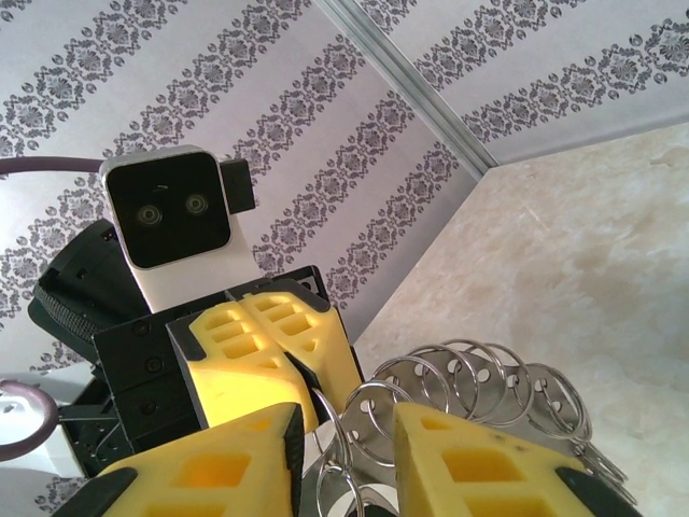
depth of pixel x=543, y=242
In centimeters, please. Number only.
Answer: 52.6
Which lies at a shorter distance from the camera: pixel x=482, y=479 or pixel x=135, y=69?
Answer: pixel x=482, y=479
How far from the camera would you say pixel x=292, y=35 is? In centimeters, please. Number only.
Answer: 73.0
What is the depth value of pixel x=324, y=126? In centimeters, please. Number only.
Answer: 76.0
